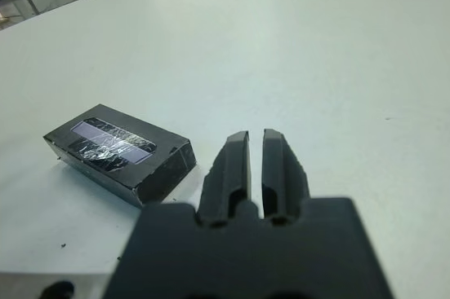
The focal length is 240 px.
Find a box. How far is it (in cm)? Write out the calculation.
Pixel: (135, 158)
Edges: (99, 183), (139, 119)
Span in pixels = sqrt((139 - 99)^2 + (183 - 119)^2) = 75 px
Actual span ≈ 5.9 cm
Depth = focal length * actual span / span in pixels = 240 * 5.9 / 75 = 18.9 cm
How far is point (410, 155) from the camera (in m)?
0.185
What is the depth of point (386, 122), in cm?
21.3
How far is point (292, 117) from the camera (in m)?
0.230
